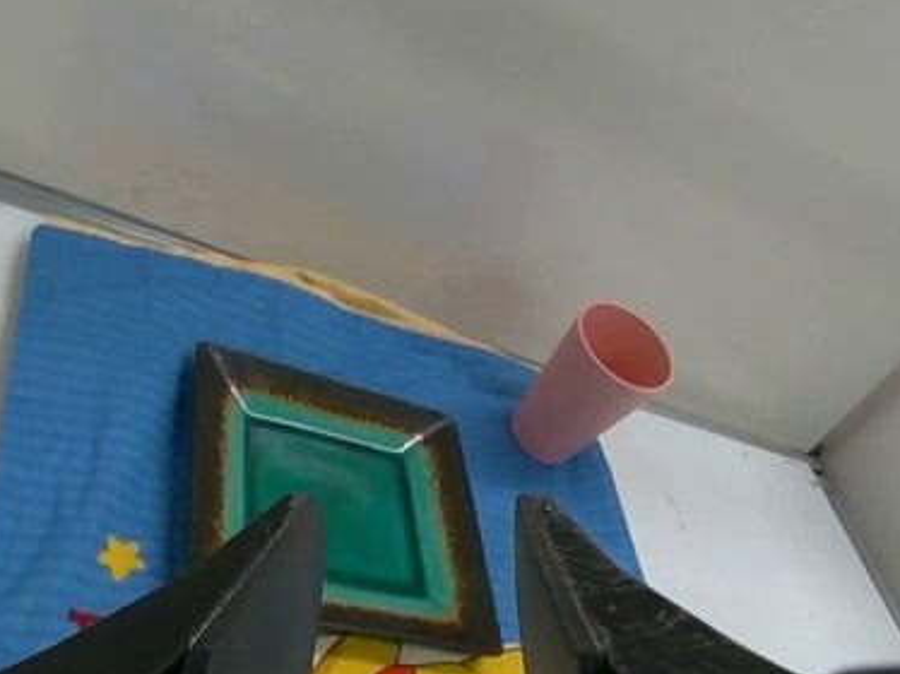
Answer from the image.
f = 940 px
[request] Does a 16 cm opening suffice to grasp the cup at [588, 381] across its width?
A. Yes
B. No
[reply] A
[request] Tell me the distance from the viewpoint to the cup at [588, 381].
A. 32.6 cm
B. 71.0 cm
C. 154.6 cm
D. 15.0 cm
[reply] B
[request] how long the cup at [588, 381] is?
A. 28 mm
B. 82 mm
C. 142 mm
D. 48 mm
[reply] C
